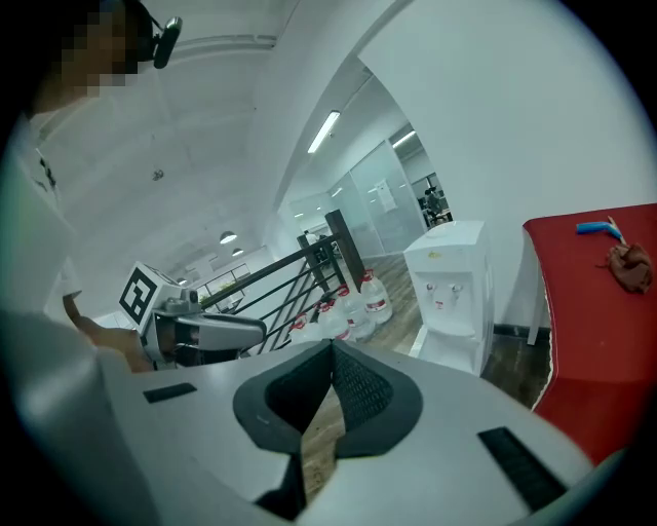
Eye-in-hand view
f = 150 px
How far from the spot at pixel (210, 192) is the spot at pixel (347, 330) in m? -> 4.35m
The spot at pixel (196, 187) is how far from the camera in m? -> 2.65m
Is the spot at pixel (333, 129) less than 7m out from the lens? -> yes
